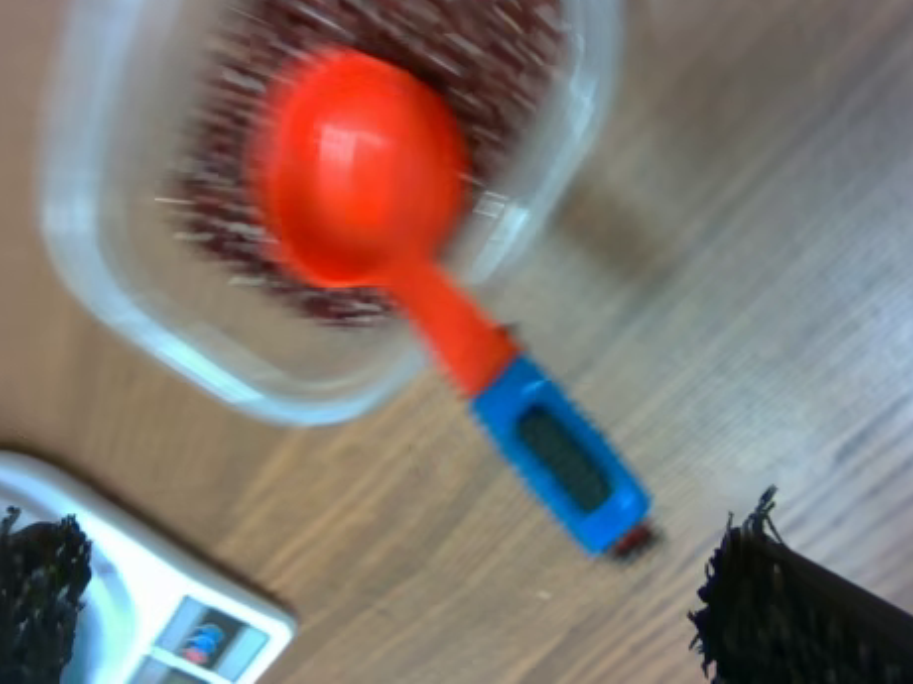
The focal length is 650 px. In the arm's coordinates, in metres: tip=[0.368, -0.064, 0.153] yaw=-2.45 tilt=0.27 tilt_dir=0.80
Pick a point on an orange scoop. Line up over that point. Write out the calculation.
Orange scoop: pixel (358, 161)
Spot straight below the gripper: (488, 326)
Offset right in the image: about -0.045 m
Offset up in the image: about 0.032 m
Image right, in the arm's axes = (cos(yaw), sin(yaw)) = (cos(-2.45), sin(-2.45)) = (-0.770, -0.638)
Image up, in the arm's axes = (-sin(yaw), cos(yaw)) = (0.638, -0.770)
Move = offset right * image right + offset up * image up = -0.045 * (-0.770, -0.638) + 0.032 * (0.638, -0.770) = (0.055, 0.004) m
Target = tip + move = (0.368, -0.064) + (0.055, 0.004) = (0.423, -0.060) m
Length of the move = sqrt(0.055^2 + 0.004^2) = 0.055 m
Lined up already (within 0.02 m)? 0.055 >= 0.02, so no
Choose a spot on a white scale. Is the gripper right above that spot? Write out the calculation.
White scale: pixel (177, 627)
Spot straight below the gripper: (488, 326)
Offset right in the image: about -0.169 m
Offset up in the image: about -0.238 m
Image right, in the arm's axes = (cos(yaw), sin(yaw)) = (cos(-2.45), sin(-2.45)) = (-0.770, -0.638)
Image up, in the arm's axes = (-sin(yaw), cos(yaw)) = (0.638, -0.770)
Move = offset right * image right + offset up * image up = -0.169 * (-0.770, -0.638) + (-0.238) * (0.638, -0.770) = (-0.022, 0.291) m
Target = tip + move = (0.368, -0.064) + (-0.022, 0.291) = (0.346, 0.227) m
Length of the move = sqrt((-0.022)^2 + 0.291^2) = 0.292 m
Lined up (within 0.02 m)? 0.292 >= 0.02, so no
